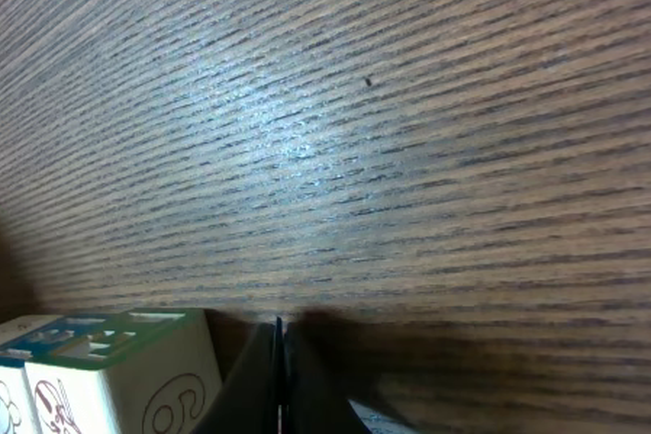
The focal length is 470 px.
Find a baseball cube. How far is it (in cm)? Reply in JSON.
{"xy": [129, 381], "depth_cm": 8.9}
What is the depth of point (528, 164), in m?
0.07
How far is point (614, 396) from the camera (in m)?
0.07
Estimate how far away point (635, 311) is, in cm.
6.5
